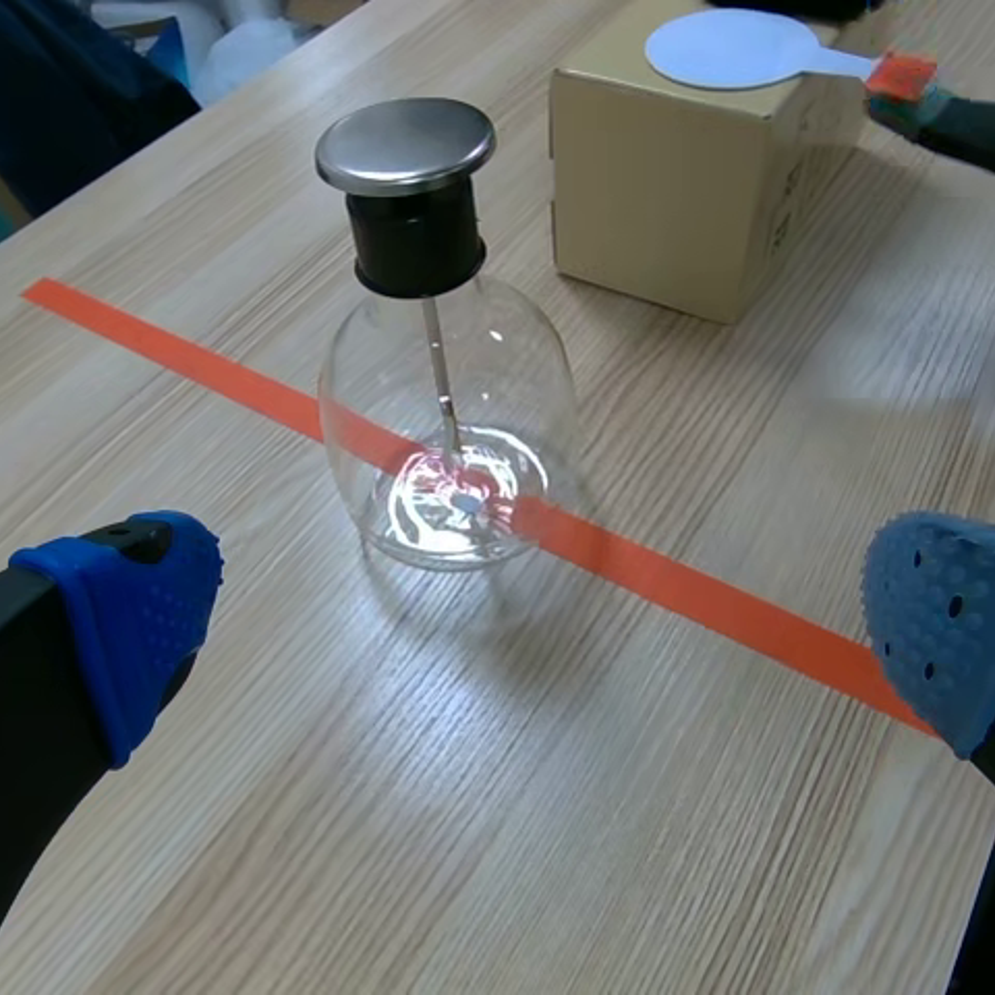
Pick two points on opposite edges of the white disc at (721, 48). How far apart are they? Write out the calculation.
Actual size ~ 6.8 cm
Edges: (645, 48), (819, 48)
Apparent size = 819 - 645 = 174 px
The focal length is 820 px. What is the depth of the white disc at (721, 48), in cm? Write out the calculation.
Depth = focal length * actual size / apparent size = 820 * 6.8 / 174 = 32.0 cm
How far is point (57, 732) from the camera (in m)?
0.083
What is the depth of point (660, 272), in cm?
38.1
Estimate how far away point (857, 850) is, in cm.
24.0
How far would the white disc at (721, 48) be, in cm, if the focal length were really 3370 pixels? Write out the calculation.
Depth = focal length * actual size / apparent size = 3370 * 6.8 / 174 = 131.7 cm
